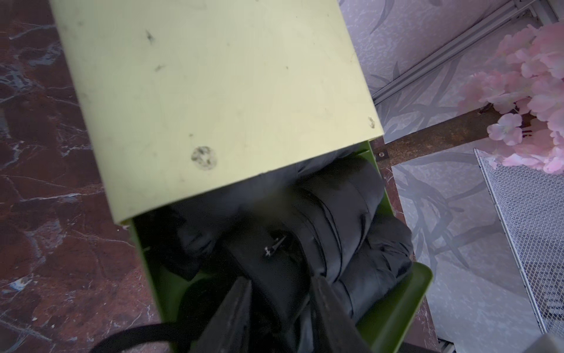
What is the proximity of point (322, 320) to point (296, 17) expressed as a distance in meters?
0.160

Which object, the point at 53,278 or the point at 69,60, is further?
the point at 53,278

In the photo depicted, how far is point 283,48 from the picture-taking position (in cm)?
11.8

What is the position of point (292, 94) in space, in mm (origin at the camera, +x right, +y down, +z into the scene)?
(7, -44, 114)

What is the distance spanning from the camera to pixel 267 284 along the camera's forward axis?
0.096 m

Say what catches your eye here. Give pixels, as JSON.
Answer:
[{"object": "black umbrella", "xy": [268, 263]}]

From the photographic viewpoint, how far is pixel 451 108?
0.560 m

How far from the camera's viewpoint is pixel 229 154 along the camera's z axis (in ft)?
0.276

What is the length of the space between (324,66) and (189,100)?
0.100 m

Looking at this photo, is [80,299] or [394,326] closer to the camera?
[394,326]

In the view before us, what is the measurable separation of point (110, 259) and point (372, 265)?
269mm

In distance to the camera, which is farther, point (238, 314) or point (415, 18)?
point (415, 18)

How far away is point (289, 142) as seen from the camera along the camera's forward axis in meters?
0.104

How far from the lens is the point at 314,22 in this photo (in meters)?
0.145

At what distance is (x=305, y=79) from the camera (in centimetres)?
12.4

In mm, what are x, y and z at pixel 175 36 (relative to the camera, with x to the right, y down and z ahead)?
(-44, -55, 83)

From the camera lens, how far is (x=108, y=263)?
0.712 ft

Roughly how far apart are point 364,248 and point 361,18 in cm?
48.9
